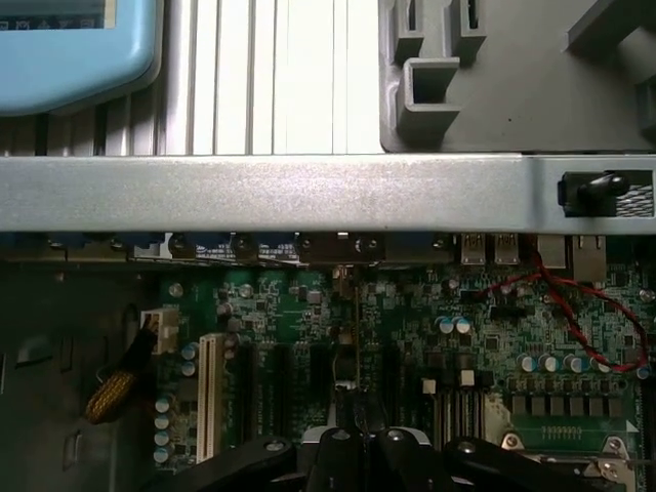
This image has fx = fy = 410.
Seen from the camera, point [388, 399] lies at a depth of 22.6 cm.
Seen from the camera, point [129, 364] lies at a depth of 17.5 cm.
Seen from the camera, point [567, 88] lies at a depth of 24.8 cm.
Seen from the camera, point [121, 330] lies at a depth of 21.3 cm.
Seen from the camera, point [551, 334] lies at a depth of 22.7 cm.
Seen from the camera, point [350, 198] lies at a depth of 8.5 cm.
